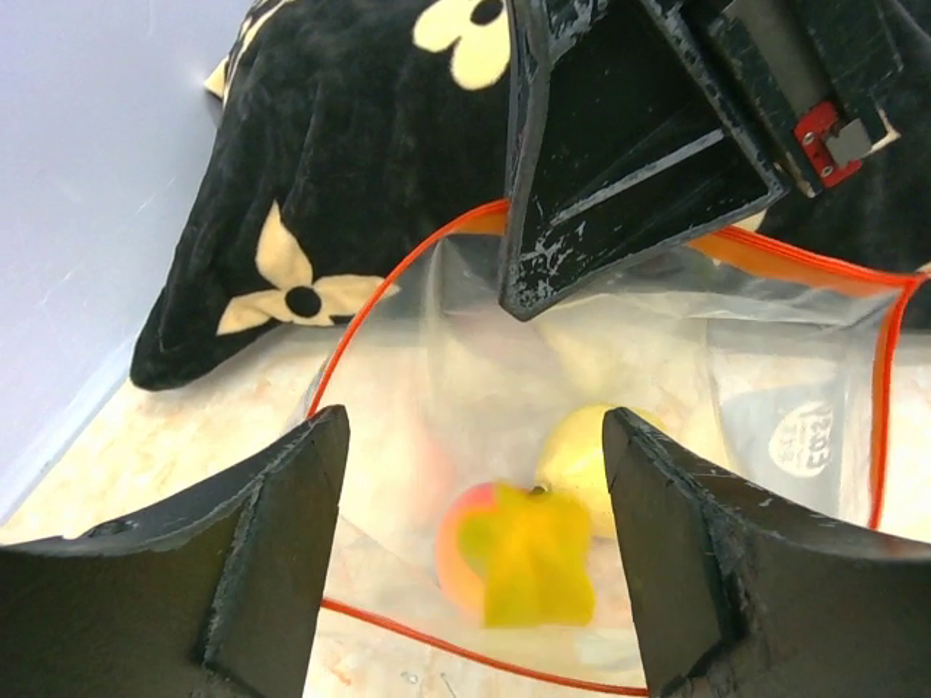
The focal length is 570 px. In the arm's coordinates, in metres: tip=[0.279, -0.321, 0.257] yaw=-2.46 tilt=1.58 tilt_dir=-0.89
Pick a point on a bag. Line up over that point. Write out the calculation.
Bag: pixel (748, 342)
Where the gripper would land: (576, 610)
Gap right in the image ≈ 0.137 m
Gap up in the image ≈ 0.191 m
Image right, in the arm's axes = (cos(yaw), sin(yaw)) = (cos(-2.46), sin(-2.46)) = (-0.777, -0.630)
Image up, in the arm's axes = (-sin(yaw), cos(yaw)) = (0.630, -0.777)
Move = gap right · image right + gap up · image up = 0.137 · (-0.777, -0.630) + 0.191 · (0.630, -0.777) = (0.014, -0.235) m
New position = tip + move = (0.279, -0.321) + (0.014, -0.235) = (0.293, -0.556) m
Distance to move = √(0.014² + (-0.235)²) = 0.235 m
Lined up already (within 0.02 m)? 0.235 ≥ 0.02, so no
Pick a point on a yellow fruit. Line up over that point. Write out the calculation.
Yellow fruit: pixel (570, 466)
Where the gripper would land: (576, 610)
Gap right in the image ≈ 0.006 m
Gap up in the image ≈ 0.068 m
Image right, in the arm's axes = (cos(yaw), sin(yaw)) = (cos(-2.46), sin(-2.46)) = (-0.777, -0.630)
Image up, in the arm's axes = (-sin(yaw), cos(yaw)) = (0.630, -0.777)
Move = gap right · image right + gap up · image up = 0.006 · (-0.777, -0.630) + 0.068 · (0.630, -0.777) = (0.038, -0.057) m
New position = tip + move = (0.279, -0.321) + (0.038, -0.057) = (0.317, -0.378) m
Distance to move = √(0.038² + (-0.057)²) = 0.069 m
Lined up already (within 0.02 m)? 0.069 ≥ 0.02, so no
